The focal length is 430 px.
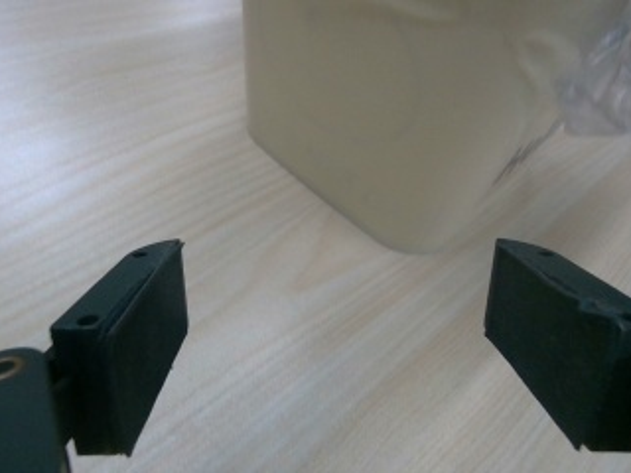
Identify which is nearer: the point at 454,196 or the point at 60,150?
the point at 454,196

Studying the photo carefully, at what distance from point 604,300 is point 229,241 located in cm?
16.0

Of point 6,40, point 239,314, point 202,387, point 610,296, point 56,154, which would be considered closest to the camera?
point 610,296

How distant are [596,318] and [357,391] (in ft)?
0.38

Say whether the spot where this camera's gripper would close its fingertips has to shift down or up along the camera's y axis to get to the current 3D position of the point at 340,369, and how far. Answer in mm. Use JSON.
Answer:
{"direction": "down", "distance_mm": 45}

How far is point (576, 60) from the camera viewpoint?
13.4 centimetres

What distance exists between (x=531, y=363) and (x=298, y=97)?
0.508 feet

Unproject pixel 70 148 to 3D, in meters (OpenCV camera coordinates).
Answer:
(-0.131, -0.047, 0.225)

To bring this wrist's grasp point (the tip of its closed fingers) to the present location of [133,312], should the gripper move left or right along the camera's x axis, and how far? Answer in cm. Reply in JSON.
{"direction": "left", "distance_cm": 3.6}

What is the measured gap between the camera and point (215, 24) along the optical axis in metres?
0.34

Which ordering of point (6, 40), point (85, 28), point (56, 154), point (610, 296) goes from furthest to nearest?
point (85, 28), point (6, 40), point (56, 154), point (610, 296)

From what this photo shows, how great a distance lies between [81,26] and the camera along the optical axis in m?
0.31

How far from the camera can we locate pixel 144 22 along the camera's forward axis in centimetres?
32.2

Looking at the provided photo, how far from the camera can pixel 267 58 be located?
0.20 metres

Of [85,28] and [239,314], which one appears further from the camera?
[85,28]

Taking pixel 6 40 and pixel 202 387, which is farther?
pixel 6 40

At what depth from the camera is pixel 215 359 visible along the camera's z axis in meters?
0.17

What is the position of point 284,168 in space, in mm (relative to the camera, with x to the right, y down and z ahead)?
(-17, -38, 237)

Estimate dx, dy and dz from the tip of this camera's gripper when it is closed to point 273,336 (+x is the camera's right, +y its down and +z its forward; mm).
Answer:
(-24, 33, 61)

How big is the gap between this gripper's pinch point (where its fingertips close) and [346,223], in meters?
0.11

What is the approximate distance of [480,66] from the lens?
13.4cm

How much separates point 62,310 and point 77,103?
5.57 inches

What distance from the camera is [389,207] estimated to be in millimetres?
196

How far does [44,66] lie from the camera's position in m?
0.27

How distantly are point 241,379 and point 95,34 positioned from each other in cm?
27.7

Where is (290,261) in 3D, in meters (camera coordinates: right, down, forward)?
(-0.012, 0.011, 0.199)
